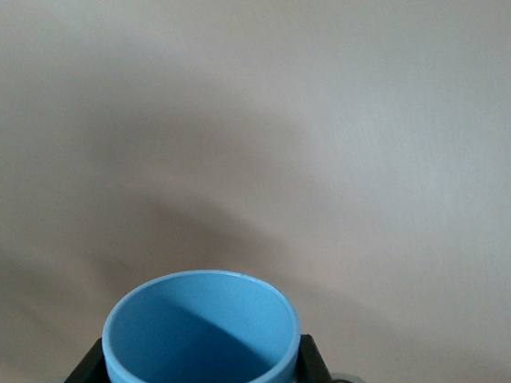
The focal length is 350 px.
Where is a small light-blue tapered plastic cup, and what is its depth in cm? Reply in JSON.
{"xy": [201, 344], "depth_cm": 17.8}
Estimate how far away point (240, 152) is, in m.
0.22
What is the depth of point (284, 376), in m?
0.12
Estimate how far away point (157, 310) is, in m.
0.16
